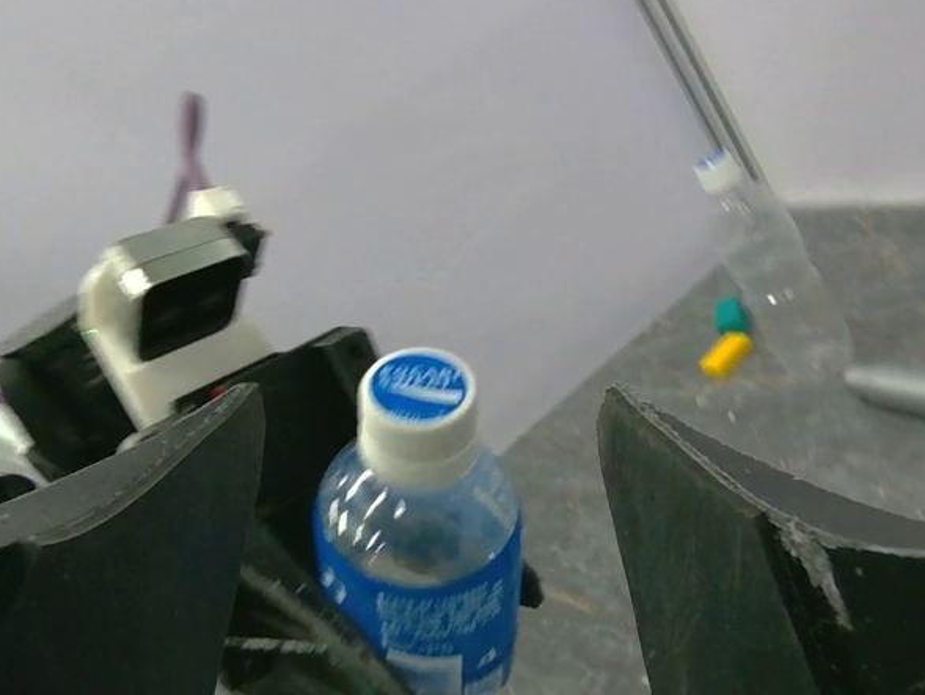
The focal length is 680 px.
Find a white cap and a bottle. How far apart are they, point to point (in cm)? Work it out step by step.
White cap: at (420, 447), depth ≈ 16.5 cm
Bottle: at (415, 530), depth ≈ 17.8 cm
Gap across the image ≈ 2.4 cm
Depth gap = 17.8 - 16.5 = 1.3 cm
Straight-line distance = √(gap across the image² + depth gap²) = √(2.4² + 1.3²) = 2.7 cm
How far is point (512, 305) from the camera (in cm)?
87.0
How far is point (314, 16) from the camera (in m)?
0.751
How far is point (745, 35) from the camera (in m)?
0.784
